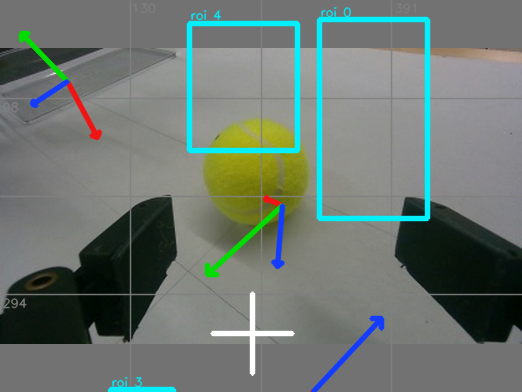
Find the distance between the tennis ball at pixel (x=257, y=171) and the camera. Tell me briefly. Depth: 14.2 cm.
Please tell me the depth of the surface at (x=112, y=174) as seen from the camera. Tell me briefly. I'd say 24.6 cm.
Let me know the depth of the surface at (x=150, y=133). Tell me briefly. About 28.9 cm.
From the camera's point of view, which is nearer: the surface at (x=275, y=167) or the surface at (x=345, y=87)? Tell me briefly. The surface at (x=275, y=167) is in front.
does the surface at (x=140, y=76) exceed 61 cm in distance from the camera nope
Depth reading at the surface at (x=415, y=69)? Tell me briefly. 32.5 cm from the camera.
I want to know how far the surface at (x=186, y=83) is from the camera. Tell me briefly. Looks like 37.2 cm.
